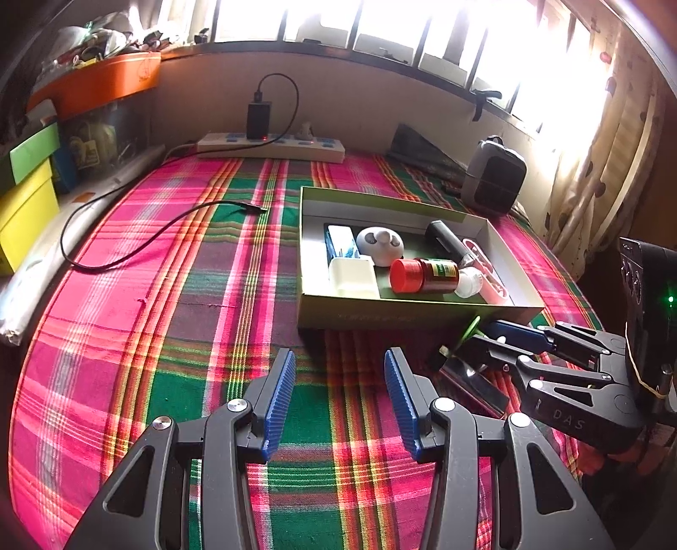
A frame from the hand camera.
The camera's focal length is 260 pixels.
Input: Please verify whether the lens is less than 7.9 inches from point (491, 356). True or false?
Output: true
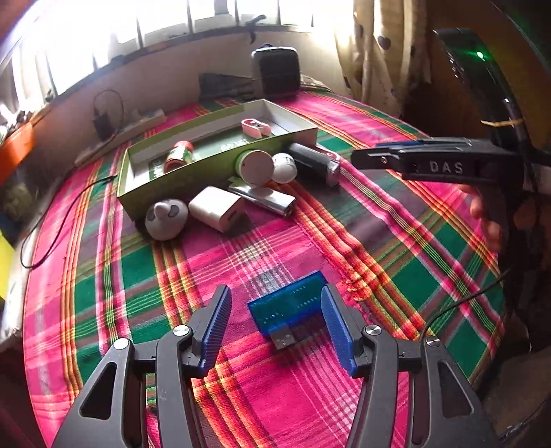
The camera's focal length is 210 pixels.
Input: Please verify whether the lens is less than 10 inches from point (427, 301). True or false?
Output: true
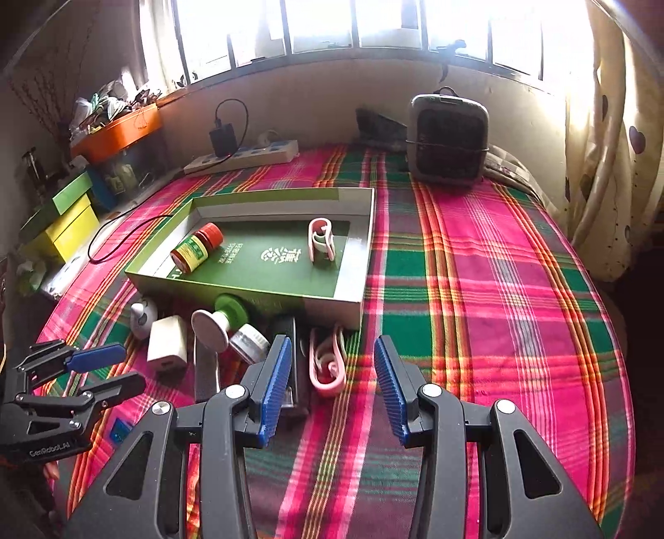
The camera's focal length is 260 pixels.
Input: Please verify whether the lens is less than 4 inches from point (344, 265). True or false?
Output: false
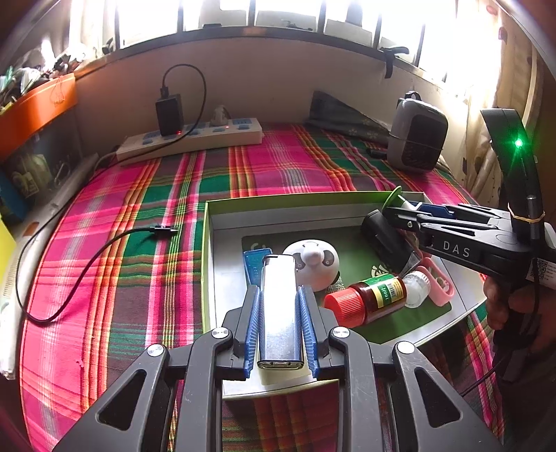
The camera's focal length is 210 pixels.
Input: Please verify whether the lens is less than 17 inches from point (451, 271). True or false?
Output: true
